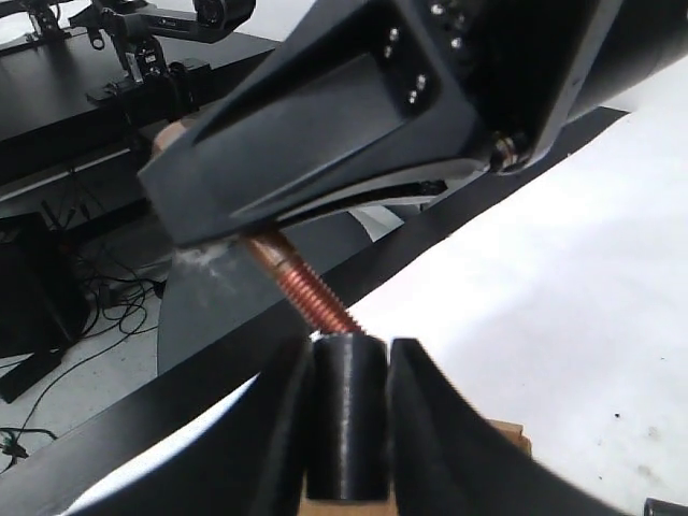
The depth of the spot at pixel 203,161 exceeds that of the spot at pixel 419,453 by 3.2 cm.
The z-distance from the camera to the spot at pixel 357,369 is 11.1 cm.
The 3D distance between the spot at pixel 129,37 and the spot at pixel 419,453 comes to 108.4 cm.
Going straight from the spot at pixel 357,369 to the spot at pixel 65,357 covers 152.5 cm.
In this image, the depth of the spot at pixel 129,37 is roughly 100.0 cm.
